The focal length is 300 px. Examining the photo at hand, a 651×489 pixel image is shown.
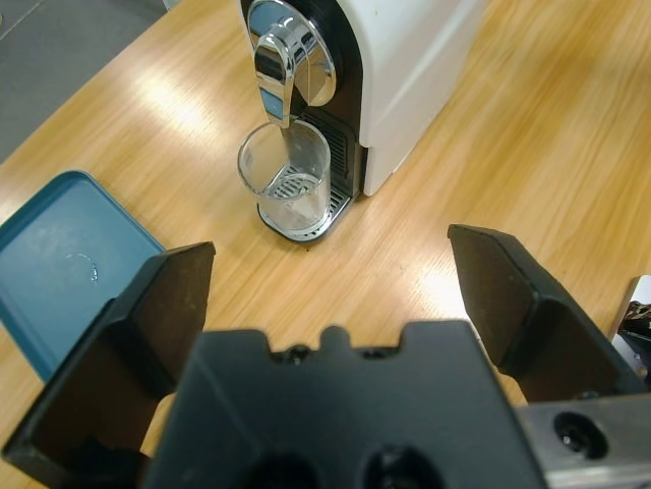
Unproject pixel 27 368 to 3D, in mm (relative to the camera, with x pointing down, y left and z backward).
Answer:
(107, 313, -301)

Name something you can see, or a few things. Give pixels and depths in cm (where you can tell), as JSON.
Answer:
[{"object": "chrome spout", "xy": [286, 71], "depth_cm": 17.0}, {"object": "glass", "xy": [286, 177]}]

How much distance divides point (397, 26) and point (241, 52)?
1.082 feet

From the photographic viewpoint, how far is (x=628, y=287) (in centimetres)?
30.2

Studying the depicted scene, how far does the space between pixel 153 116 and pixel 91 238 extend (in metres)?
0.171

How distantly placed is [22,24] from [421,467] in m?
2.670

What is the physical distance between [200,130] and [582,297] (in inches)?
18.33

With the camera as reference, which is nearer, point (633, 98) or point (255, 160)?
point (255, 160)

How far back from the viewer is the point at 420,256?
0.320m

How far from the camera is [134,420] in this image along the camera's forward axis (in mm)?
77

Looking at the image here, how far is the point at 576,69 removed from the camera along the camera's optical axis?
37.9 centimetres

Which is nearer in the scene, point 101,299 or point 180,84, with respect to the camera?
point 101,299

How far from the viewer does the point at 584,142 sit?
349 mm

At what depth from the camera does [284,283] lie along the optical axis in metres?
0.318

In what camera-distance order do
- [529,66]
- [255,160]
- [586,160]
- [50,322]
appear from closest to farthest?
[255,160] < [50,322] < [586,160] < [529,66]

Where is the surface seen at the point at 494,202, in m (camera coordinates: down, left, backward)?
(-0.069, -0.180, -0.334)

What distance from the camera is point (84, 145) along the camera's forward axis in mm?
374

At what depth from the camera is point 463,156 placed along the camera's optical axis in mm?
351
